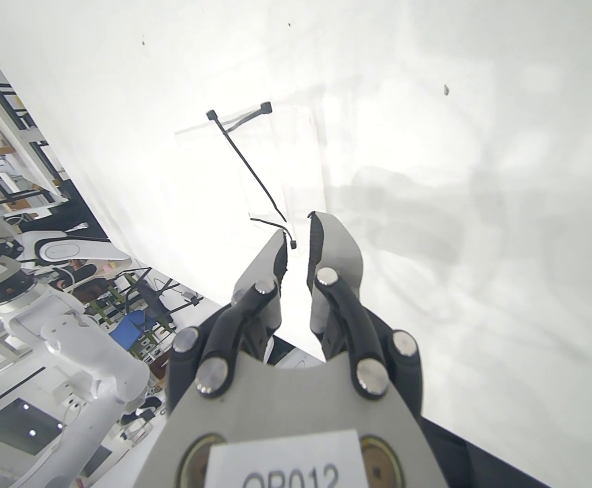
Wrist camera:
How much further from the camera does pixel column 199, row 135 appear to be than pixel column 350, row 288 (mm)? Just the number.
110
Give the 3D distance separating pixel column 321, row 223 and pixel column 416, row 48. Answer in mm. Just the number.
91
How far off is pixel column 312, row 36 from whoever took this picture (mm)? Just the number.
114
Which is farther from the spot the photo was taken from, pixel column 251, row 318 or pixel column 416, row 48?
pixel column 416, row 48
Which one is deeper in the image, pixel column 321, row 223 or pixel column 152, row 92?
pixel column 152, row 92
